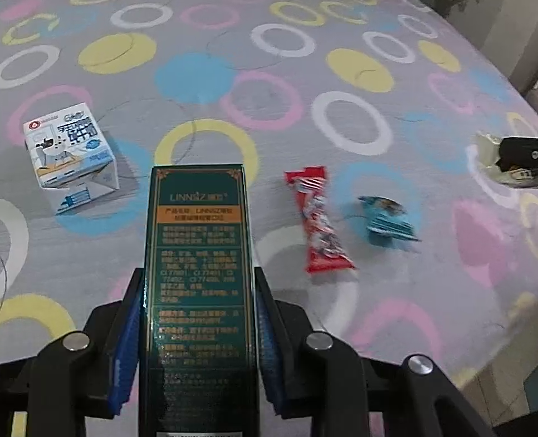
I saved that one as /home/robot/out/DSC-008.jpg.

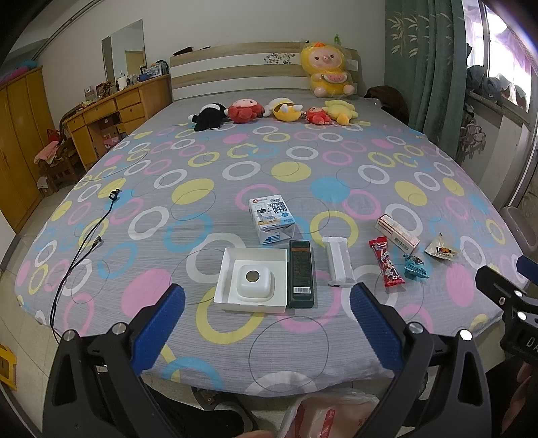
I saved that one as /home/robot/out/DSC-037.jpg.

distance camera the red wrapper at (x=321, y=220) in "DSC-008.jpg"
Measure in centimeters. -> 26.2
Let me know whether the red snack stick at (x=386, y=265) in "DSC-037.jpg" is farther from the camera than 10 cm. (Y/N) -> Y
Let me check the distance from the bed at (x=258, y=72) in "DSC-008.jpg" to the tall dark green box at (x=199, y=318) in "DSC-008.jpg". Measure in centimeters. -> 38.0
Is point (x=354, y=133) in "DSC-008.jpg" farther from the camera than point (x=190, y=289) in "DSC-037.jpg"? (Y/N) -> Y
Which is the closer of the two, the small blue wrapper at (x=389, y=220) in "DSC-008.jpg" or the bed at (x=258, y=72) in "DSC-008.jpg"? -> small blue wrapper
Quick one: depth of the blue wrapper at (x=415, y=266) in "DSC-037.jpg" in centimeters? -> 28.5
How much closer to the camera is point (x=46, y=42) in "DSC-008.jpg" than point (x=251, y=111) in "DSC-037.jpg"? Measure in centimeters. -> 47.7
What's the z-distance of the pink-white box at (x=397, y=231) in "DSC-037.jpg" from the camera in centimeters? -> 34.7
